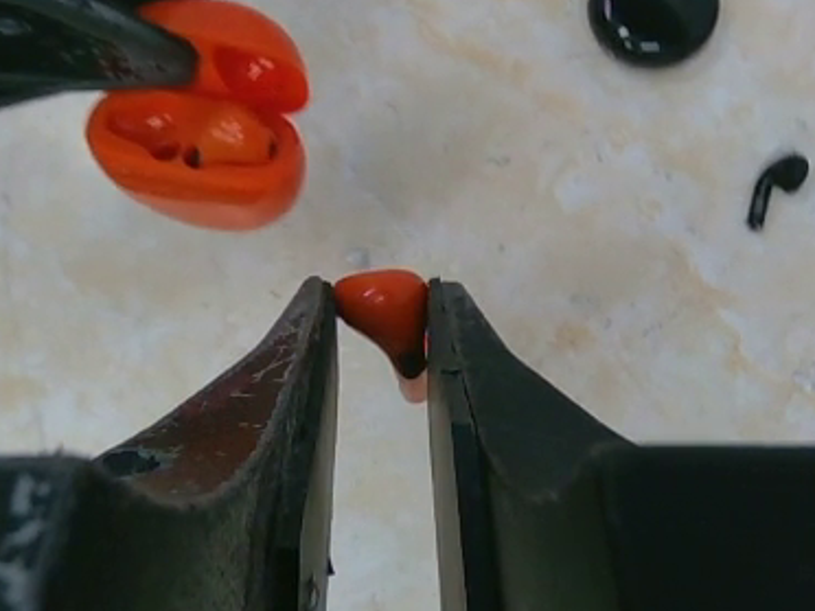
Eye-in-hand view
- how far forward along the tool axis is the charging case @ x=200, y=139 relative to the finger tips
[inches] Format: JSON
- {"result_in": 1.8}
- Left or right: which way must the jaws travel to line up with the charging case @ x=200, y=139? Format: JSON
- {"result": "left"}
